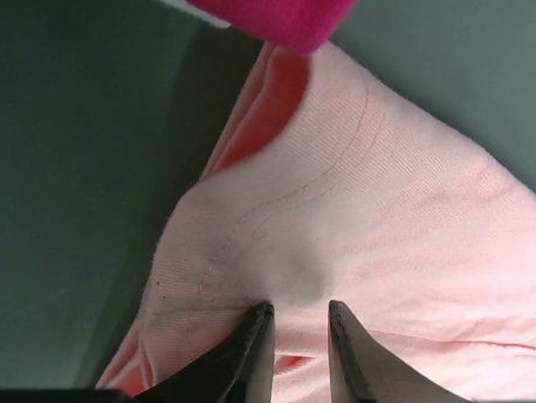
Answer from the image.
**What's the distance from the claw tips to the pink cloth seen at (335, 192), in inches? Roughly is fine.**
About 2 in straight-line.

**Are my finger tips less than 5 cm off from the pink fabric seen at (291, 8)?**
No

